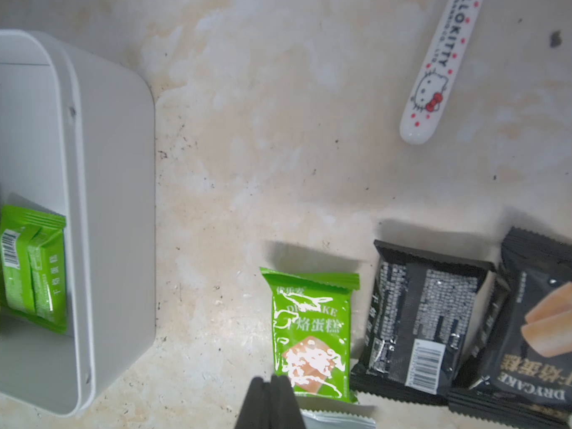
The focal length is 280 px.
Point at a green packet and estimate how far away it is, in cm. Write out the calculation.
Position in the image: (311, 318)
Opposite edges: (305, 395), (310, 274)
Size in the image = √((310 − 305)² + (395 − 274)²) = 121 px
Actual size ≈ 6.7 cm
Distance from the camera = focal length × actual size / size in the image = 280 × 6.7 / 121 = 15.5 cm
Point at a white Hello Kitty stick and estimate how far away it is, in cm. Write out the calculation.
Position in the image: (431, 92)
Opposite edges: (431, 41), (463, 53)
Size in the image = √((463 − 431)² + (53 − 41)²) = 34 px
Actual size ≈ 1.4 cm
Distance from the camera = focal length × actual size / size in the image = 280 × 1.4 / 34 = 11.5 cm
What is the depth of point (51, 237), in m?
0.193
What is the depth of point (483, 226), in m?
0.136
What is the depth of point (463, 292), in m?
0.132
